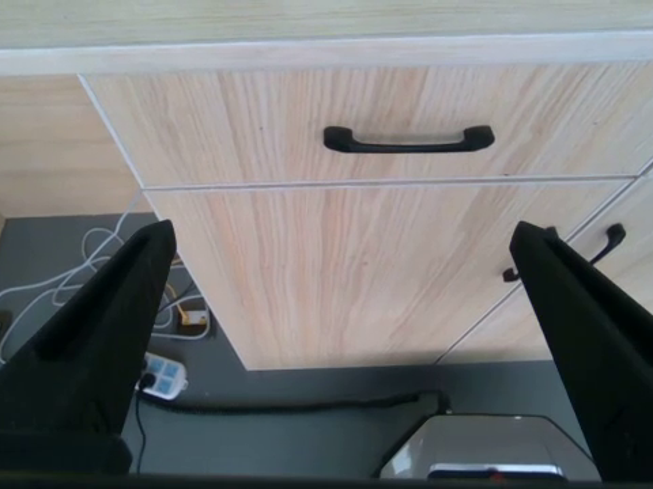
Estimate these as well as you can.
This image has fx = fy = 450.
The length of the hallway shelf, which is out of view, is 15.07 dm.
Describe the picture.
A gripper's two black fingers frame a light wood-grain cabinet with black handles, with cables and a power strip on the grey floor.
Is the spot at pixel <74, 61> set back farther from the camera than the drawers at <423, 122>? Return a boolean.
False
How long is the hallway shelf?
The hallway shelf is 15.07 dm long.
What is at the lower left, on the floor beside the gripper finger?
It is a white power strip with a black plug in it.
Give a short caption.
Gripper facing a wooden cabinet
